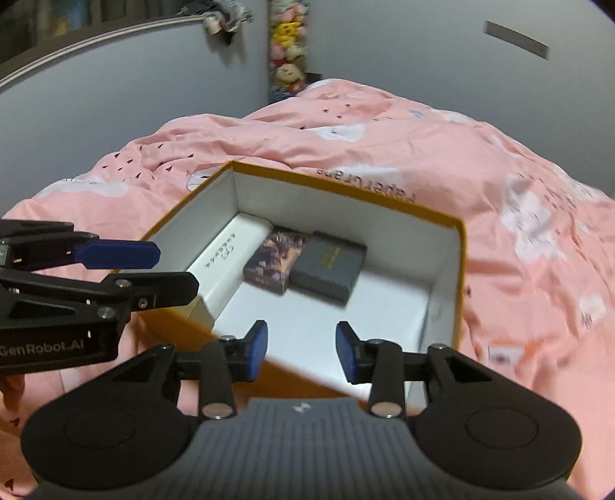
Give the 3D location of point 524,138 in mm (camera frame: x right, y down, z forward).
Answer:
(1347, -733, 1231)

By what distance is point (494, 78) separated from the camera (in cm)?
112.5

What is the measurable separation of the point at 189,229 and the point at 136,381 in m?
0.275

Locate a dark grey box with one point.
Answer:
[328,265]

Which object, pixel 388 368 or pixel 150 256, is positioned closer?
pixel 388 368

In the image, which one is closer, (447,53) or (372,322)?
(372,322)

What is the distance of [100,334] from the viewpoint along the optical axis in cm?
8.5

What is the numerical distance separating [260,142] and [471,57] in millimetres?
1546

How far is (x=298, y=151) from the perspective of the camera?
0.503 metres

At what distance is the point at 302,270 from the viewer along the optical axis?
0.334m

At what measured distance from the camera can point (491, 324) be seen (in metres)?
0.288

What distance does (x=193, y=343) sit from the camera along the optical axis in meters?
0.226

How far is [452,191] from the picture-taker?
0.395m

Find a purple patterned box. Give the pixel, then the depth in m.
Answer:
(276, 257), 0.360 m

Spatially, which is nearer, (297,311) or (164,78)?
(297,311)

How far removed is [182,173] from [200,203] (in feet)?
0.620

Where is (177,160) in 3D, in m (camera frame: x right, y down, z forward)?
(-0.233, -0.185, 0.480)

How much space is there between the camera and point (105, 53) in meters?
0.759

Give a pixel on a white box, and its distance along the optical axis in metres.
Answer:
(223,254), 0.354 metres

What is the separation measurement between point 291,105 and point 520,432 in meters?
0.750
